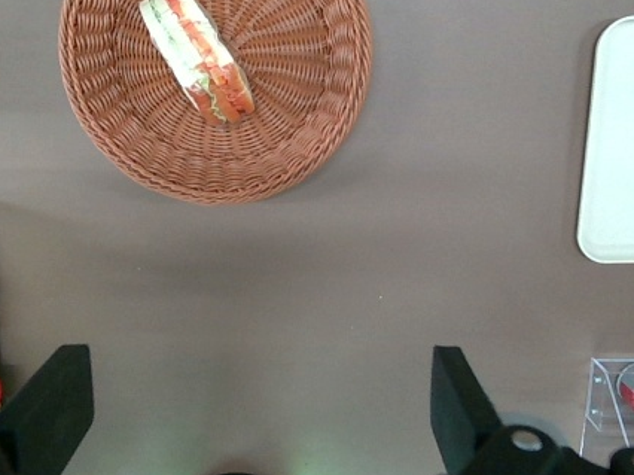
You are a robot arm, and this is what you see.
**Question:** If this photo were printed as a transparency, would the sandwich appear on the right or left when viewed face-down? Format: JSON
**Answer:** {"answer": "right"}

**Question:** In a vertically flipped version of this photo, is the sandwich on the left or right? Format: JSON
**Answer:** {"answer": "left"}

